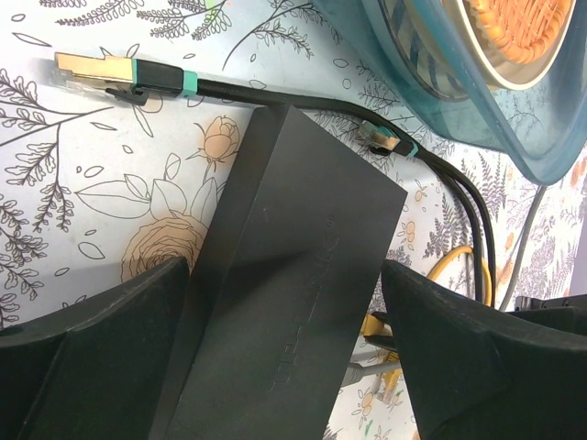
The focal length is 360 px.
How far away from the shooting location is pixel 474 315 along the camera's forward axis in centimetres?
8.7

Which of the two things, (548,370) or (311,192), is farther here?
(311,192)

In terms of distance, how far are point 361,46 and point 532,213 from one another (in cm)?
37.1

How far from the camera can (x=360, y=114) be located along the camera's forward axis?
19.8 cm

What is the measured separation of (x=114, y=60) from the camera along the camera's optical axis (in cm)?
11.4

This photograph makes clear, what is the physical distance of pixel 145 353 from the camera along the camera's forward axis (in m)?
0.107

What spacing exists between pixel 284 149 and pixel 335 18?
7.5cm

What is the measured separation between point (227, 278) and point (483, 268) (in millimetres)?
309

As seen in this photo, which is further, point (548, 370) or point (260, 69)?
point (260, 69)

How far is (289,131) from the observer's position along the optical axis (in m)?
0.144

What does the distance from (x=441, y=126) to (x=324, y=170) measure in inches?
3.76

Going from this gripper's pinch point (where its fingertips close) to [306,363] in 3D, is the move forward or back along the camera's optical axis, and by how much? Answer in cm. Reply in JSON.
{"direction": "forward", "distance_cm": 2.7}

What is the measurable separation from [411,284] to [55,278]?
120 mm

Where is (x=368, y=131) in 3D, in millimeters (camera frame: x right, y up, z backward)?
(47, 52, -205)

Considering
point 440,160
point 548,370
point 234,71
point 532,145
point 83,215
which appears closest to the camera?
point 548,370

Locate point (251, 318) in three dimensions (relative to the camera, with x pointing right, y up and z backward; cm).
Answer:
(-1.4, -4.0, -15.0)

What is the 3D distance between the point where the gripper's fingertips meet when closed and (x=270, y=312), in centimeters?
2.2

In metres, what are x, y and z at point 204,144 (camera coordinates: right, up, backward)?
(-0.034, 0.033, -0.149)

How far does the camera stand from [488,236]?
1.118 ft

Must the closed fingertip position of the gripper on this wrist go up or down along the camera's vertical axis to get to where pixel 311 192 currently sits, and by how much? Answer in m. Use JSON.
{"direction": "up", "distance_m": 0.031}

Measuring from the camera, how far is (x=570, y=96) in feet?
0.749

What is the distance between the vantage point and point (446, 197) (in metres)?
0.288

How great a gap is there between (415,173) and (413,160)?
0.010 metres

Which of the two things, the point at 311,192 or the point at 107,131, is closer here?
the point at 107,131

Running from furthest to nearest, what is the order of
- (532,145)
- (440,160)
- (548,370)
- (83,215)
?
(440,160) → (532,145) → (83,215) → (548,370)

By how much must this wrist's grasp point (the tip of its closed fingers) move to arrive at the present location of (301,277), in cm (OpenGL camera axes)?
(0.8, -0.7, -1.4)

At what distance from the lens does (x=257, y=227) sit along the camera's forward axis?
0.470 ft
